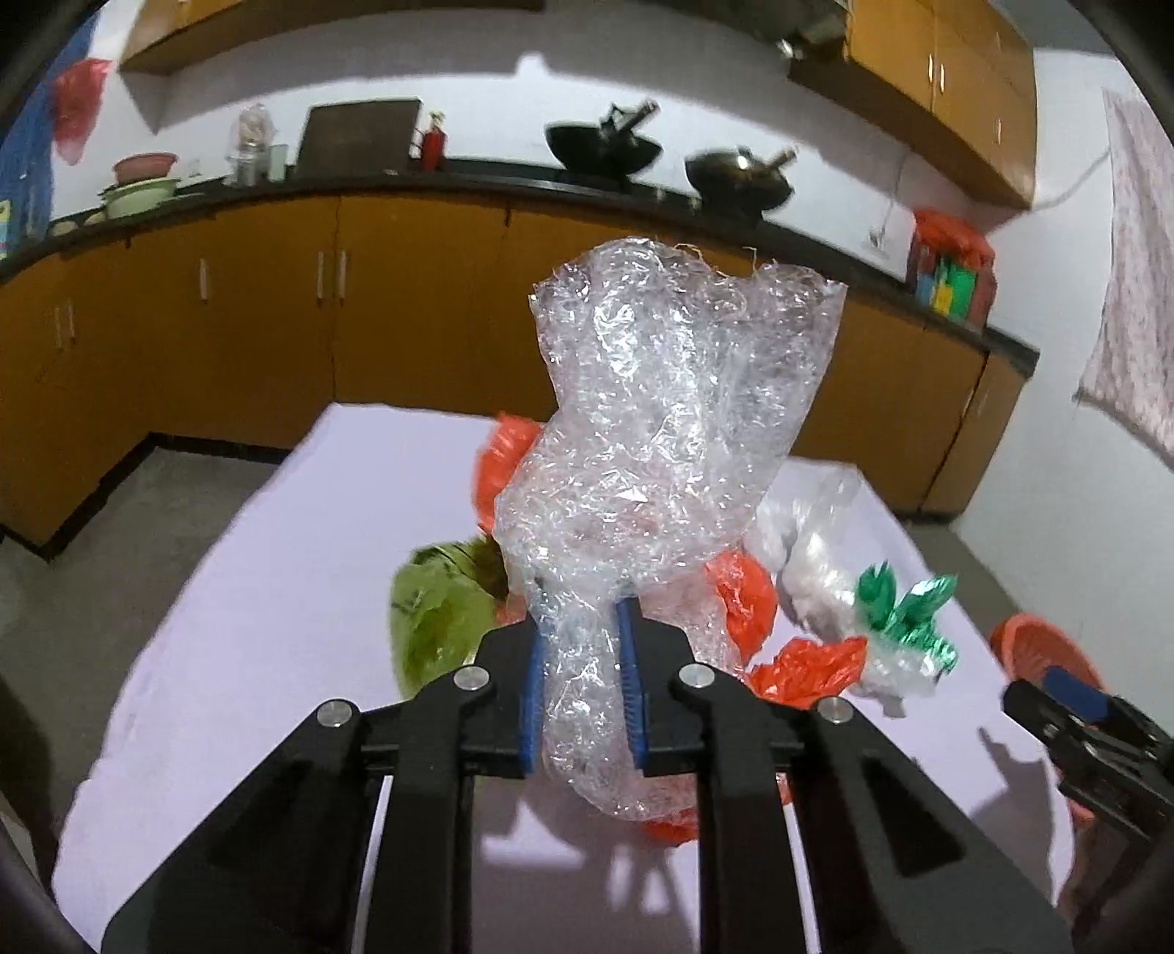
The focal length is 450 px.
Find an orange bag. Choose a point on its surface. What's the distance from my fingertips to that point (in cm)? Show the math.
Where the fingertips would meet: pixel (584, 595), depth: about 13.1 cm
Orange bag: pixel (515, 435), depth: about 20.8 cm
Ahead = object depth - fingertip depth = 20.8 - 13.1 = 7.7 cm
Right of the fingertips: about -3.2 cm
Down from the fingertips: about -5.4 cm
Straight-line distance = sqrt(ahead^2 + right^2 + down^2) = sqrt(7.7^2 + (-3.2)^2 + (-5.4)^2) = 9.9 cm
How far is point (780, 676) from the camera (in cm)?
17.7
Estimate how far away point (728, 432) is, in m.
0.116
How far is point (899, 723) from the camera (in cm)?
20.3
